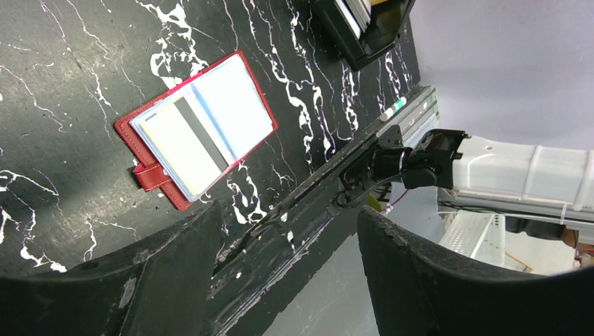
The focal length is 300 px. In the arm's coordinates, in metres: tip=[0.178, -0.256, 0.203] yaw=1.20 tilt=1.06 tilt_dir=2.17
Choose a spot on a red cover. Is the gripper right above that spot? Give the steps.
Red cover: pixel (149, 171)
Going straight down, the gripper lands at: (151, 180)
Offset right in the image ≈ -0.001 m
Offset up in the image ≈ 0.008 m
Image right, in the arm's axes = (cos(yaw), sin(yaw)) = (cos(1.20), sin(1.20)) = (0.362, 0.932)
Image up, in the arm's axes = (-sin(yaw), cos(yaw)) = (-0.932, 0.362)
Move = offset right * image right + offset up * image up = -0.001 * (0.362, 0.932) + 0.008 * (-0.932, 0.362) = (-0.008, 0.002) m
Goal = tip + move = (0.178, -0.256) + (-0.008, 0.002) = (0.170, -0.254) m
Length of the move = sqrt((-0.008)^2 + 0.002^2) = 0.008 m
Lined up (within 0.02 m)? 0.008 < 0.02, so yes
